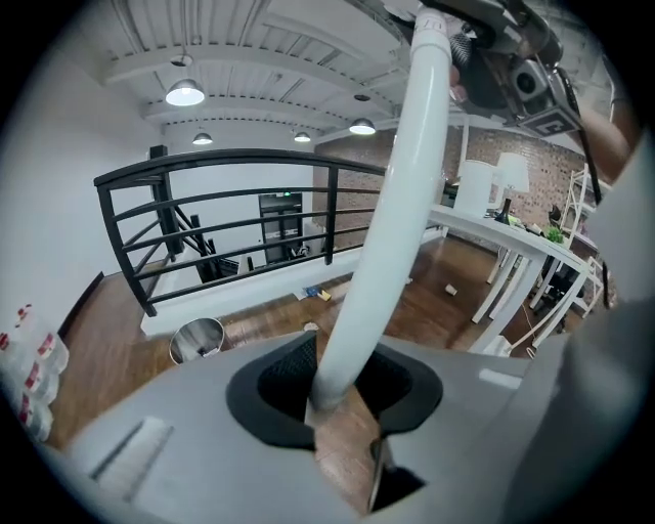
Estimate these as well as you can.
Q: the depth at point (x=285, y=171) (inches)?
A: About 217.6in.
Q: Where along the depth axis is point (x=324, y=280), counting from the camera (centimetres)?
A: 135.0cm.
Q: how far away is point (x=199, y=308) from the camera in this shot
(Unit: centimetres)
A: Maybe 79.9cm.
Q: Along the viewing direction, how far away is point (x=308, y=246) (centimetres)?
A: About 714.0cm from the camera.
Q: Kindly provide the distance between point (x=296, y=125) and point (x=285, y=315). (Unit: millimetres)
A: Just about 6725mm.
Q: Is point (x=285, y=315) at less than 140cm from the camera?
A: Yep.
